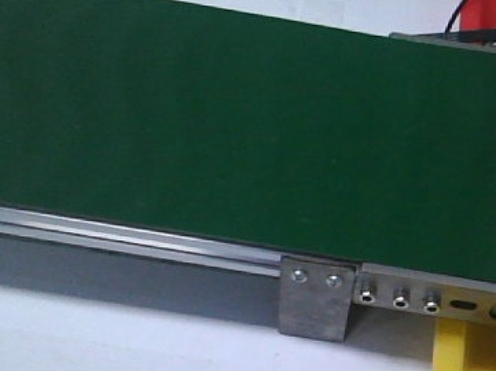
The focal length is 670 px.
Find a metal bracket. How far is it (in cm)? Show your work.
Pixel: (315, 286)
Edge pixels: (280, 293), (349, 304)
Span in the image = sqrt((349 - 280)^2 + (304 - 293)^2) = 70 px
Physical span ≈ 3.2 cm
Depth = focal length * physical span / span in the image = 670 * 3.2 / 70 = 30.6 cm
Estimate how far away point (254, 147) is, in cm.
31.7
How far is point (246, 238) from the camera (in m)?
0.289
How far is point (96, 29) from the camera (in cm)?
34.8
